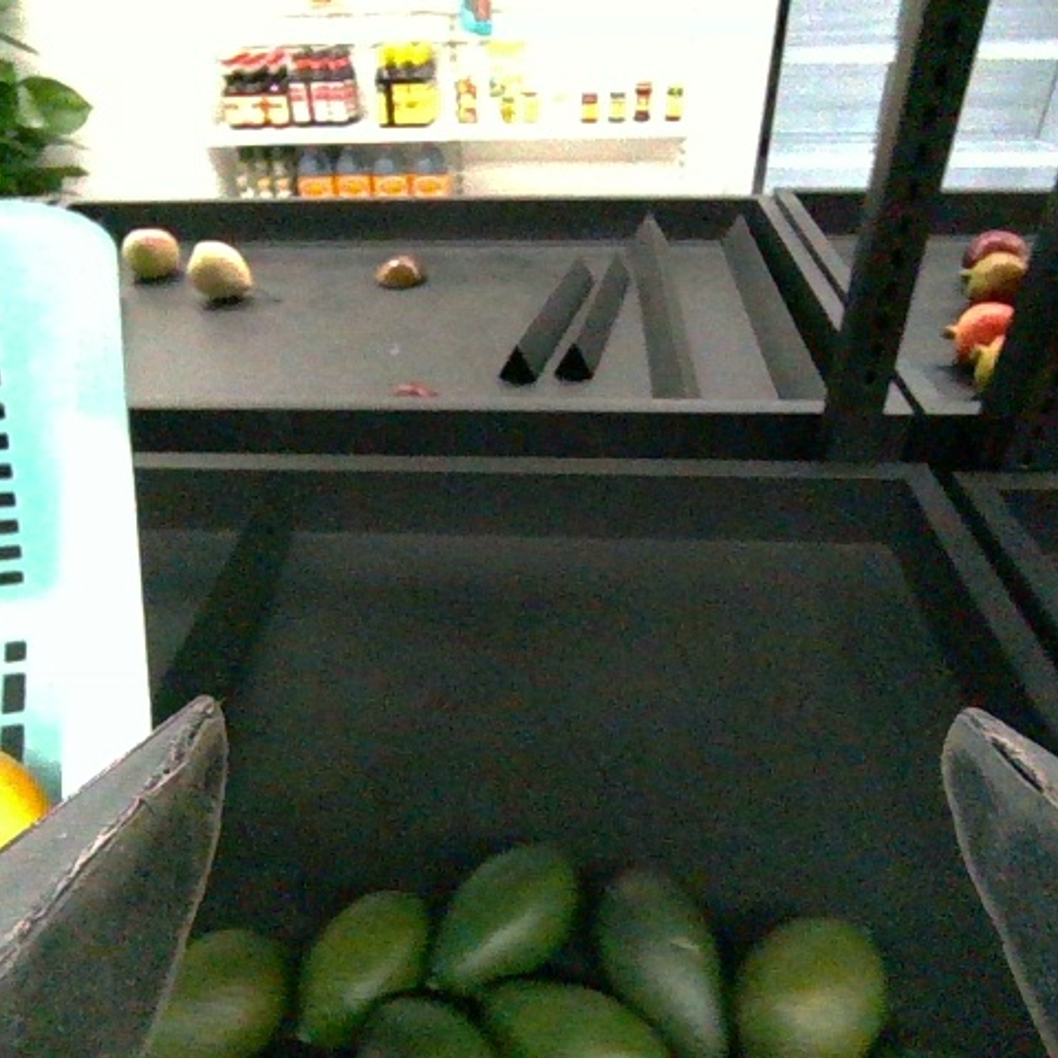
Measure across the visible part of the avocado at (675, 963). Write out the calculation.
True size ~ 5.4 cm
Edges: (610, 980), (717, 953)
Size in pixels = sqrt((717 - 610)**2 + (980 - 953)**2) = 110 px
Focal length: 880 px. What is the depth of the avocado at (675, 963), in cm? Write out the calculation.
Depth = focal length * true size / size in pixels = 880 * 5.4 / 110 = 43.2 cm
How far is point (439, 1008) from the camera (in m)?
0.403
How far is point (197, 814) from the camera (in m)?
0.090
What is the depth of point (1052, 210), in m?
0.671
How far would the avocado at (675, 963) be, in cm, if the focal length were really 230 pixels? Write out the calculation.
Depth = focal length * true size / size in pixels = 230 * 5.4 / 110 = 11.3 cm
